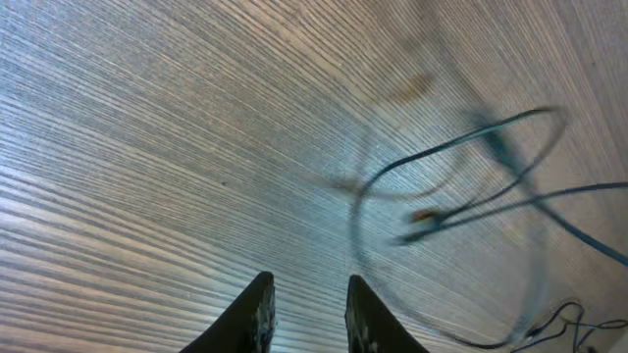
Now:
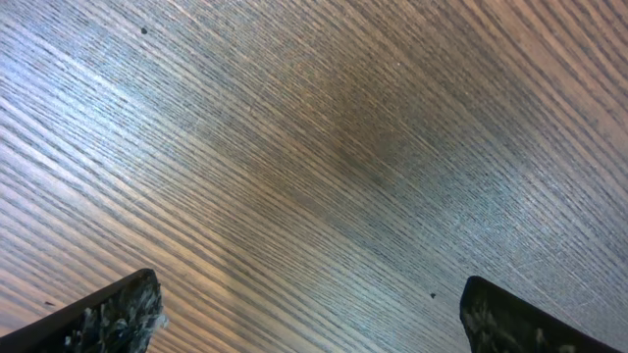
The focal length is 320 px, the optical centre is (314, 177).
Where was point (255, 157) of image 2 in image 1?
[24, 88]
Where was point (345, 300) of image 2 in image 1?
[156, 205]
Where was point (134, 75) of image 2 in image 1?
out of view
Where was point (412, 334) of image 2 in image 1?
[222, 222]
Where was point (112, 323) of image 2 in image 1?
on the gripper
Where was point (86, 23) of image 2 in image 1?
out of view
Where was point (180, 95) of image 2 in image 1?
out of view
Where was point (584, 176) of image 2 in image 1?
[289, 71]
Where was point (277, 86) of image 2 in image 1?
[22, 22]
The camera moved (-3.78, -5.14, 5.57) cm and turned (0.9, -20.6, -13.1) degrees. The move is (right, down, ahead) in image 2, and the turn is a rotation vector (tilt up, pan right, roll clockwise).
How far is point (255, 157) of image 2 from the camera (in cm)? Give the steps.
Same point in image 1: (24, 88)
Lens distortion: small
Without the rotation = (24, 88) rotated by (-0.9, 20.6, 13.1) degrees = (207, 71)
Parallax in y = 71 - 157 = -86 px
Pixels from centre = 71 - 177 = -106 px
Depth = (focal length * move down - pixels from centre * move ahead) / parallax = (320 * (-5.14) - (-106) * 5.57) / (-86) = (-1644.8 - (-590.42)) / (-86) = -1054.38 / (-86) = 12.3 cm
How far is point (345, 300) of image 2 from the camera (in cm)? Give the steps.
Same point in image 1: (156, 205)
Lens distortion: small
Without the rotation = (156, 205) rotated by (-0.9, 20.6, 13.1) degrees = (279, 186)
Parallax in y = 186 - 300 = -114 px
Pixels from centre = 186 - 177 = 9 px
Depth = (focal length * move down - pixels from centre * move ahead) / parallax = (320 * (-5.14) - 9 * 5.57) / (-114) = (-1644.8 - 50.13) / (-114) = -1694.93 / (-114) = 14.9 cm
